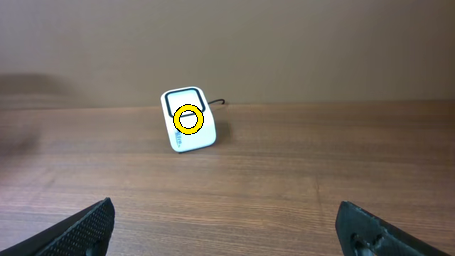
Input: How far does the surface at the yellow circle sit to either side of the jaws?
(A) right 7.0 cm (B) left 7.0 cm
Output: B
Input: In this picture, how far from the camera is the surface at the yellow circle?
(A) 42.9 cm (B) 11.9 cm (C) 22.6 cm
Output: A
